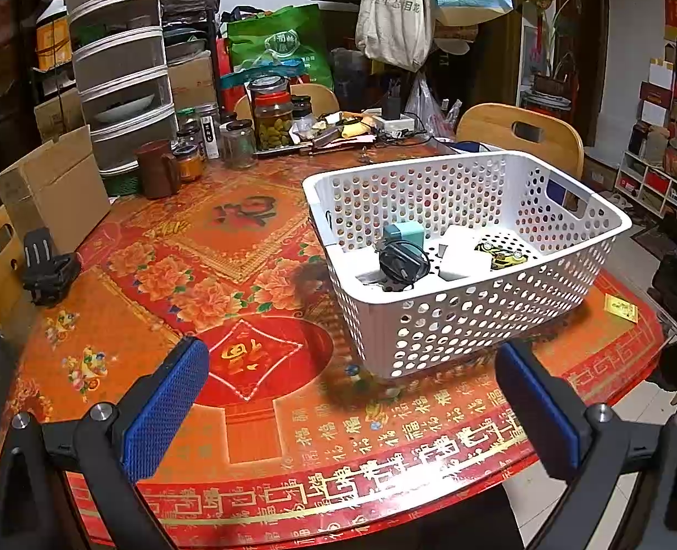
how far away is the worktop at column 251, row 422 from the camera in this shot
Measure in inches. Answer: 10.8
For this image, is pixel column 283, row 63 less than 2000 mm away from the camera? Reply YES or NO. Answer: YES
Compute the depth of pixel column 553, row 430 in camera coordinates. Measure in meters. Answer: 0.067
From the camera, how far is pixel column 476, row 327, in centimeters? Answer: 25.8
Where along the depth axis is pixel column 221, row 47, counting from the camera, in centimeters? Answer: 107.0
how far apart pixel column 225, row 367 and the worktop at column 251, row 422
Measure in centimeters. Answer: 7.0
